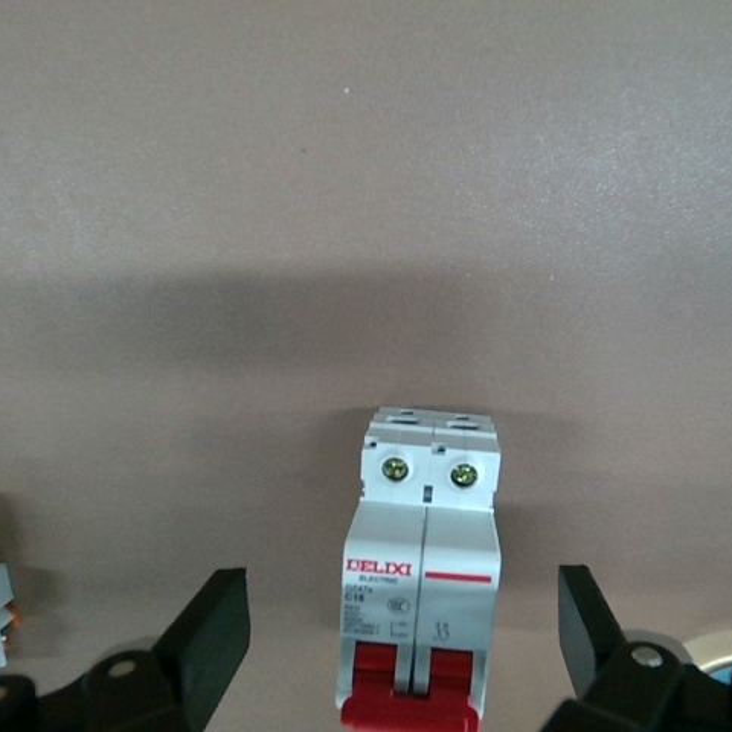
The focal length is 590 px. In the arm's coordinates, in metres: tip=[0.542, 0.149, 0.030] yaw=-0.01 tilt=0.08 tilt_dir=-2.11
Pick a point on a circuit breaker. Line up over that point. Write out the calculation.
Circuit breaker: pixel (423, 578)
Spot straight below the gripper: (402, 583)
Offset right in the image ≈ 0.007 m
Offset up in the image ≈ 0.016 m
Image right, in the arm's axes = (cos(yaw), sin(yaw)) = (cos(-0.01), sin(-0.01)) = (1.000, -0.010)
Image up, in the arm's axes = (-sin(yaw), cos(yaw)) = (0.010, 1.000)
Move = offset right × image right + offset up × image up = 0.007 × (1.000, -0.010) + 0.016 × (0.010, 1.000) = (0.007, 0.016) m
Goal = tip + move = (0.542, 0.149) + (0.007, 0.016) = (0.549, 0.165) m
Length of the move = √(0.007² + 0.016²) = 0.017 m
Already lined up (within 0.02 m)? 0.017 < 0.02, so yes
